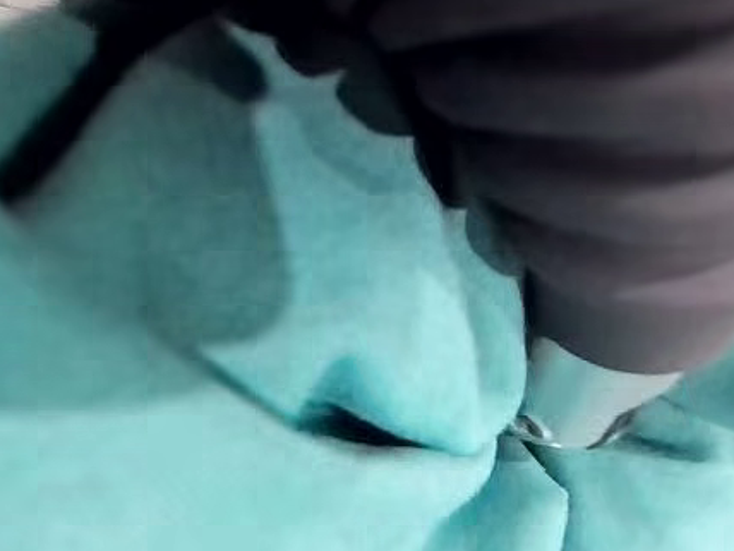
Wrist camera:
What depth does the camera see the spot at pixel (184,218) at? Roughly is fine. Write numbers in words.

six centimetres

Is the spot at pixel (686,503) less than 7 centimetres away from where the picture was taken?

no

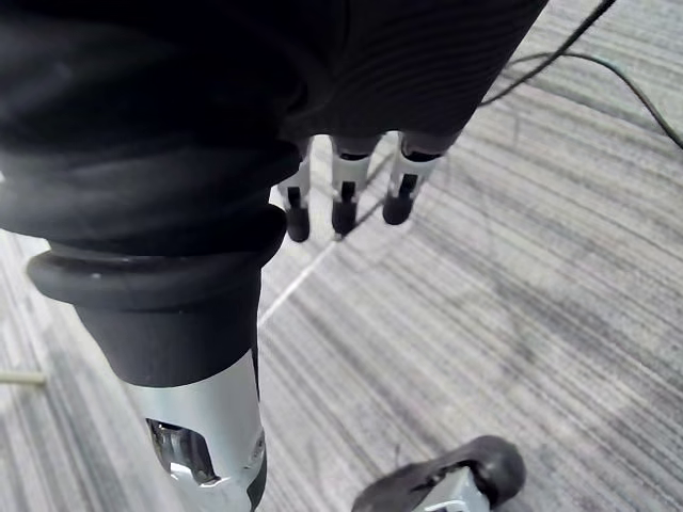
What depth does the camera see the spot at pixel (536,190) at? Roughly is fine. Write numbers in words.

forty-two centimetres

Is the spot at pixel (352,321) less than 20 centimetres away from where the picture was taken?

no

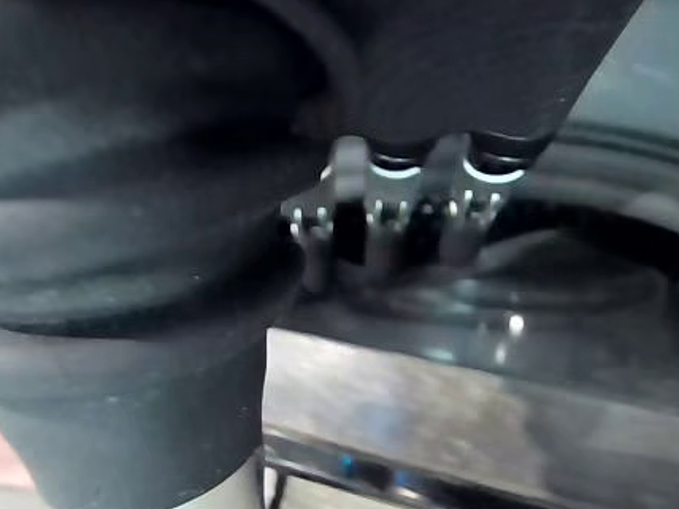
What depth does the camera see the spot at pixel (611,80) at? Roughly is fine. Write numbers in words.

thirteen centimetres

Is the spot at pixel (165,394) less than 16 centimetres away from where the picture was taken?

yes

